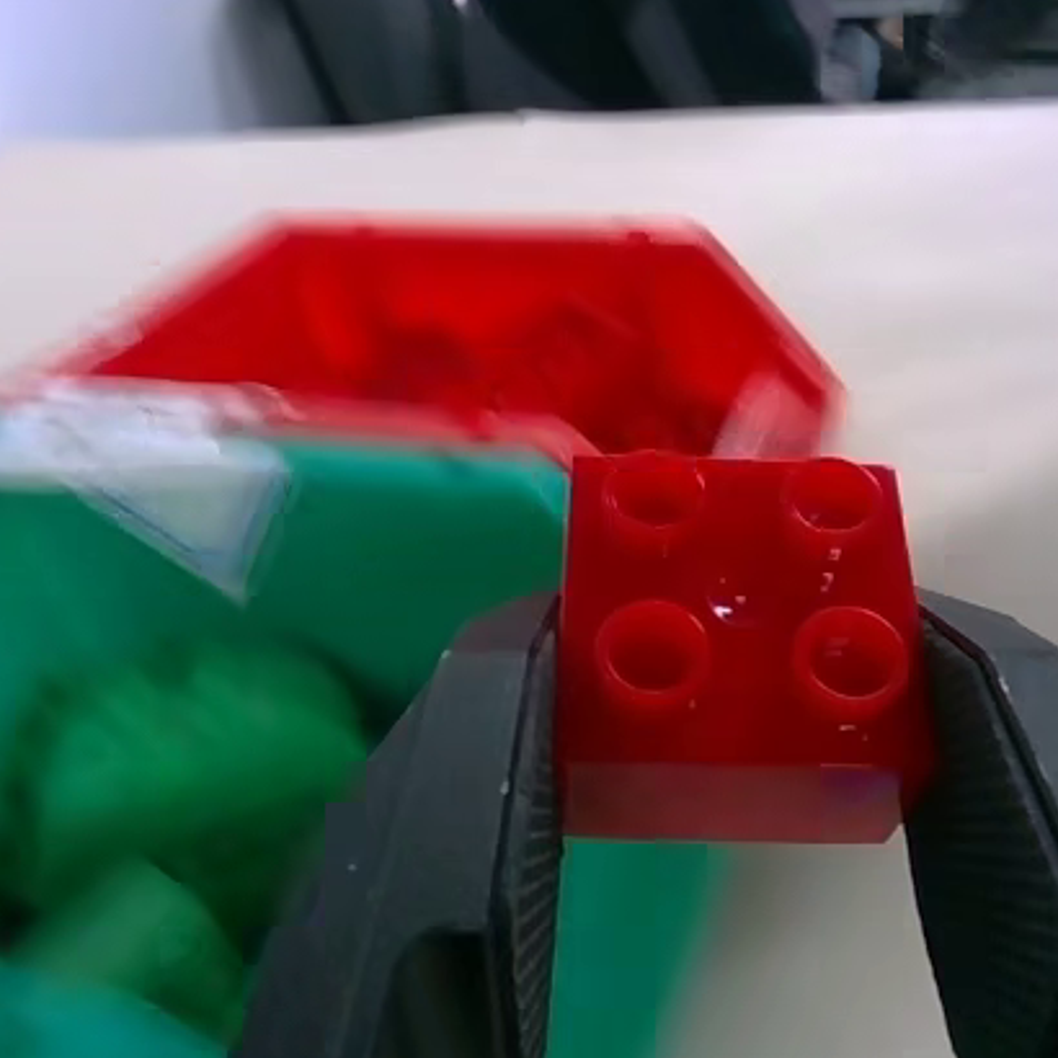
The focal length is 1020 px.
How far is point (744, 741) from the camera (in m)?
0.09
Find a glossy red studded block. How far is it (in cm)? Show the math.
Position in the image: (736, 646)
Opposite edges: (742, 839), (749, 457)
Size in the image = sqrt((749 - 742)**2 + (839 - 457)**2) = 382 px
True size ~ 3.7 cm
Distance from the camera = focal length * true size / size in the image = 1020 * 3.7 / 382 = 9.9 cm
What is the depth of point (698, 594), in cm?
9.4
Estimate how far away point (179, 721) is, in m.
0.20
